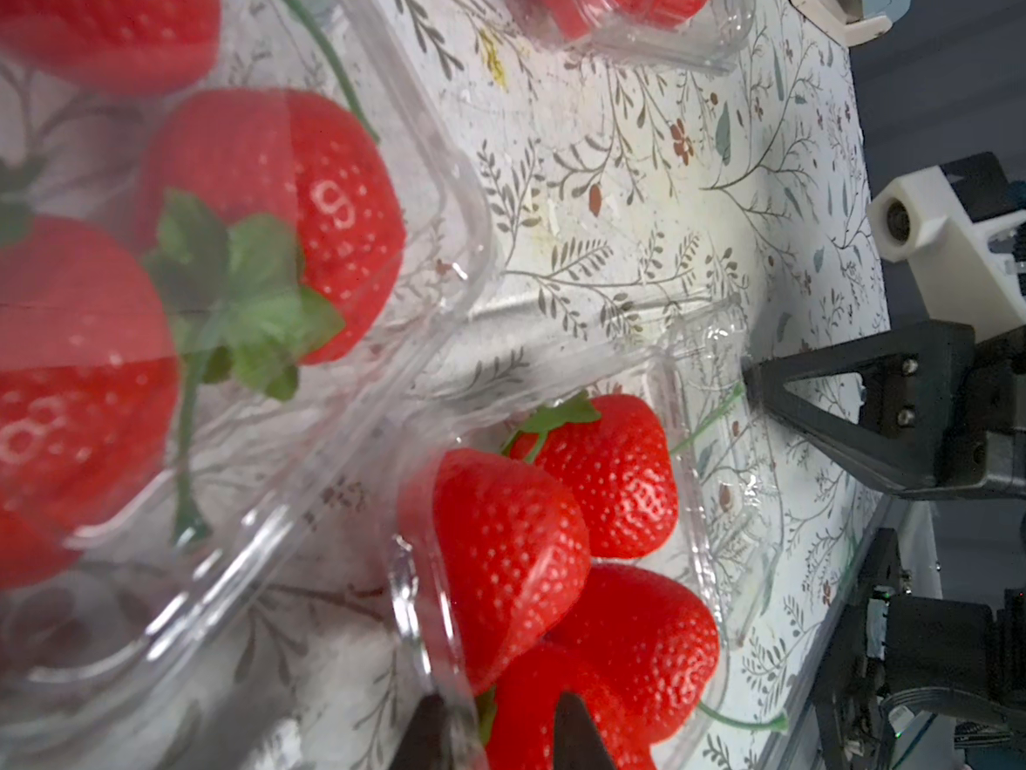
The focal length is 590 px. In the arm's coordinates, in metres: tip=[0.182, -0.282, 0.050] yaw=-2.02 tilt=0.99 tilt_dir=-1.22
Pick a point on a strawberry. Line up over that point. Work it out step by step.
Strawberry: at (598, 444)
Spot straight below the gripper: (366, 679)
Gap right in the image ≈ 0.039 m
Gap up in the image ≈ 0.046 m
Image right, in the arm's axes = (cos(yaw), sin(yaw)) = (cos(-2.02), sin(-2.02)) = (-0.434, -0.901)
Image up, in the arm's axes = (-sin(yaw), cos(yaw)) = (0.901, -0.434)
Move = gap right × image right + gap up × image up = 0.039 × (-0.434, -0.901) + 0.046 × (0.901, -0.434) = (0.025, -0.055) m
Target = tip + move = (0.182, -0.282) + (0.025, -0.055) = (0.207, -0.337) m
Length of the move = √(0.025² + (-0.055)²) = 0.060 m
Lined up before the move (within 0.02 m)? 0.060 ≥ 0.02, so no
